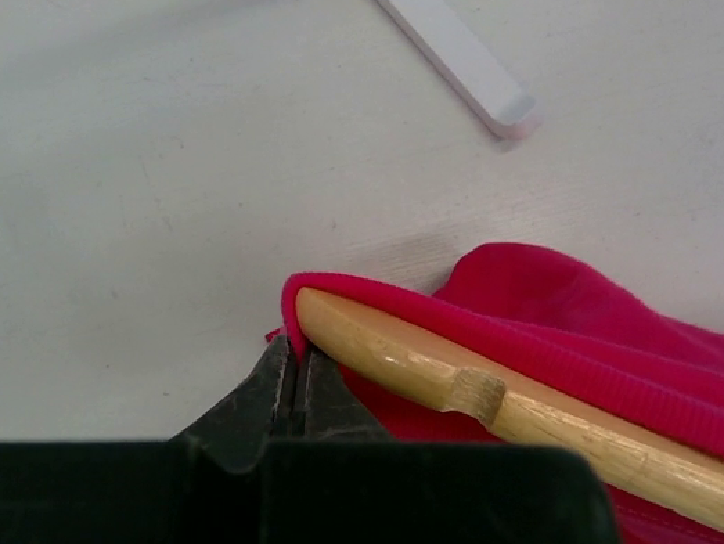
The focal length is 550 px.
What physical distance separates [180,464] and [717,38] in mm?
506

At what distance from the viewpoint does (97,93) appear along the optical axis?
40.2 centimetres

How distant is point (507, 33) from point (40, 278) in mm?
393

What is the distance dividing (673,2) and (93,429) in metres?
0.53

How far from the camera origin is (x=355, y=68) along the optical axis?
41.0 centimetres

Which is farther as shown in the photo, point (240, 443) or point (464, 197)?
point (464, 197)

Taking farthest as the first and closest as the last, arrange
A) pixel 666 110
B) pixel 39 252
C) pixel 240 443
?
pixel 666 110 → pixel 39 252 → pixel 240 443

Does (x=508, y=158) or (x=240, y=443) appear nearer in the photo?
(x=240, y=443)

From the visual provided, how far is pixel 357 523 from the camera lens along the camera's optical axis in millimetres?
31

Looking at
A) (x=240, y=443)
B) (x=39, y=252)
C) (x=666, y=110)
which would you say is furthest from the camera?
(x=666, y=110)

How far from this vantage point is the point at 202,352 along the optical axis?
1.260ft

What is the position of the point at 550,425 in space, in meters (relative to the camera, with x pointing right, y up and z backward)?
(0.039, -0.032, -0.114)

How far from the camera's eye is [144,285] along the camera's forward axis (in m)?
0.39

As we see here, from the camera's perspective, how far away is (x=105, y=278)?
387 millimetres

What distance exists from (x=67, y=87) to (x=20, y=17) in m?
0.07

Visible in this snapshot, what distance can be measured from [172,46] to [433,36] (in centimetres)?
19.6

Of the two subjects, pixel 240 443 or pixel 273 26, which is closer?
pixel 240 443

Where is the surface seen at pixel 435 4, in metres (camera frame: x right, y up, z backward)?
(0.054, 0.199, -0.414)

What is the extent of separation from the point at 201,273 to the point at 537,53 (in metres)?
0.30

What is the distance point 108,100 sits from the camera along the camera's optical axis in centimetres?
40.2

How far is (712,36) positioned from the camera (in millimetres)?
422

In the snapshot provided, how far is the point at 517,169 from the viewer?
40.6cm

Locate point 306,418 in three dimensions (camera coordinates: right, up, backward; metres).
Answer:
(-0.009, -0.024, -0.088)
